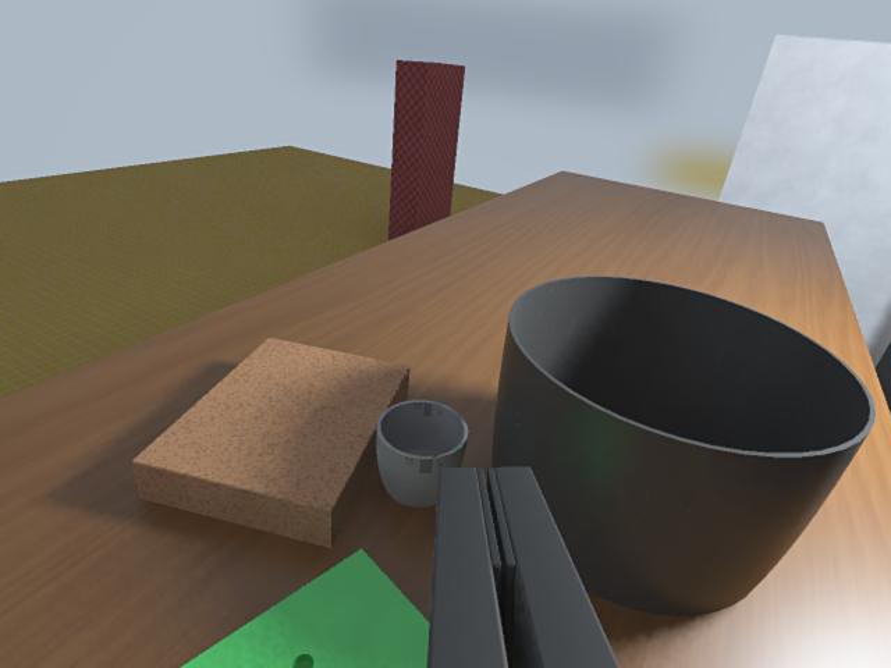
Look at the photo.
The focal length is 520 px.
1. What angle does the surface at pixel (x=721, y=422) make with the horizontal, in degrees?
85
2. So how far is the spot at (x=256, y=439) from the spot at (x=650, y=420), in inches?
12
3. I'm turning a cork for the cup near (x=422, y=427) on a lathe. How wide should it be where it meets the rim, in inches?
2
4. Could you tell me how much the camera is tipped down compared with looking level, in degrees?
29
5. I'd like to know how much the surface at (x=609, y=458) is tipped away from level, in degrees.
89
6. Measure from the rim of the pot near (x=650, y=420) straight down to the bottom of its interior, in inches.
5
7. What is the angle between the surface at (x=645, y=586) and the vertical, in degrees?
6
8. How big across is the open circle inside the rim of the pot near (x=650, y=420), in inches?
8
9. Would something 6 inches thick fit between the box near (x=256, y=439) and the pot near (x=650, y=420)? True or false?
false
